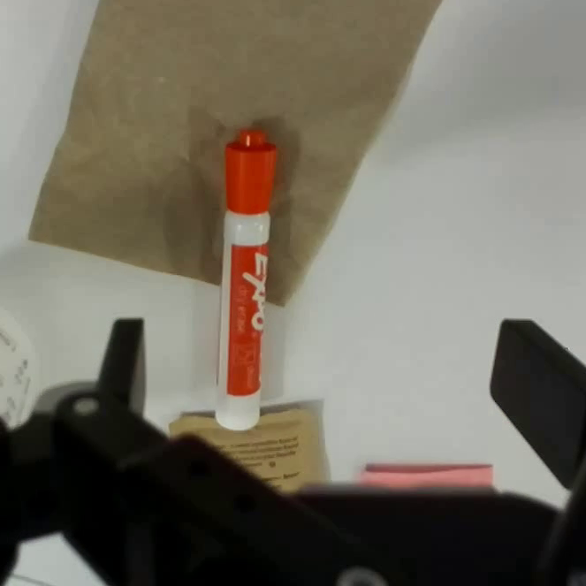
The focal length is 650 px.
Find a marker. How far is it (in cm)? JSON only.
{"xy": [251, 154], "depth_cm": 21.7}
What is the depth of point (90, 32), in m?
0.211
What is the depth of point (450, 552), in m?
0.084
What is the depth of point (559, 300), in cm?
26.6
